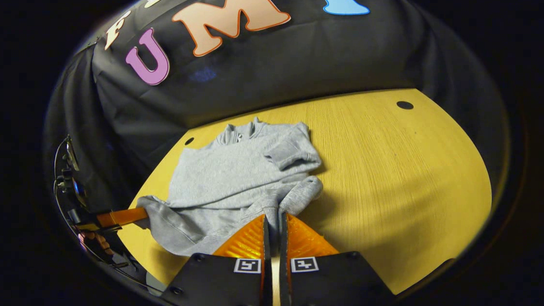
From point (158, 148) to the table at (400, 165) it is 1.079 m.
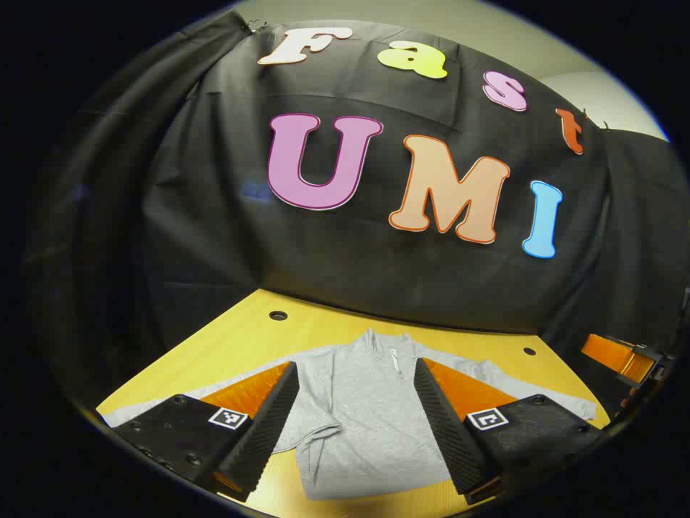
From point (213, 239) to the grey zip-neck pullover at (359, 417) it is 0.659 m.
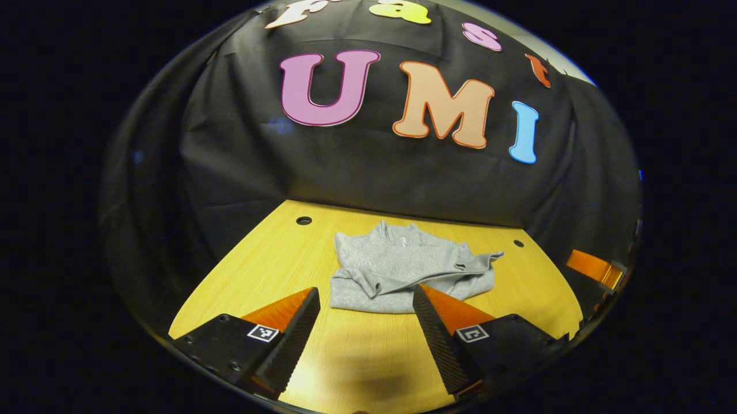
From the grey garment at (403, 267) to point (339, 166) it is 0.386 m.
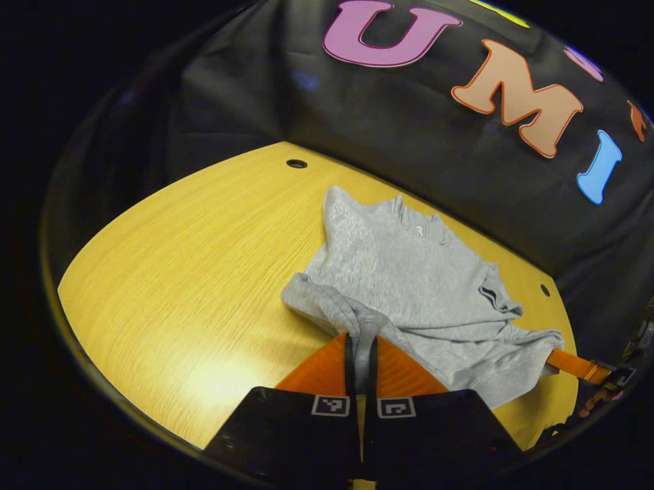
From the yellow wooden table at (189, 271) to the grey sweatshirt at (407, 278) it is 0.286 m.
